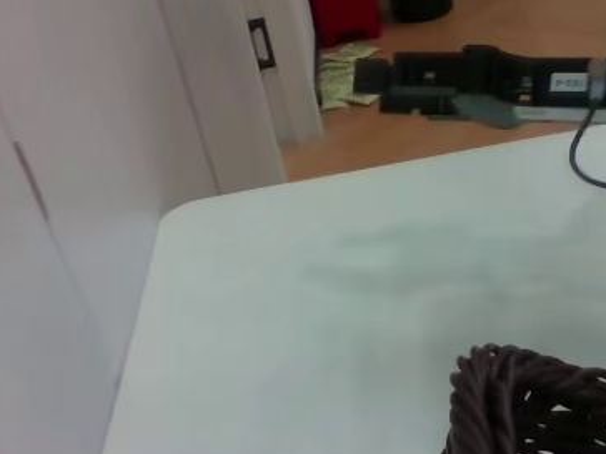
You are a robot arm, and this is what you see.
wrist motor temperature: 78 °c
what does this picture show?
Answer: a white table with a dark woven basket at its lower right edge, and a black and grey gripper reaching in from the upper right.
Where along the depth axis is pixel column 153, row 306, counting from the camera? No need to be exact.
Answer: 25 inches.
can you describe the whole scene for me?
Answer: a mostly bare white tabletop fills much of the view, with part of a dark brown woven basket in the bottom right corner and a black and grey gripper at the upper right. white panels that look like doors or cabinets stand on the left, one with a dark recessed handle. behind the table there's an orange-brown floor with something red and a patterned yellowish item on it.
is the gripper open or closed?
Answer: it looks closed or nearly closed
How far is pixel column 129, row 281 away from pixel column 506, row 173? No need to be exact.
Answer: 10 inches.
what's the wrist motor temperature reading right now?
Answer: the wrist motor is reading 78 °c.
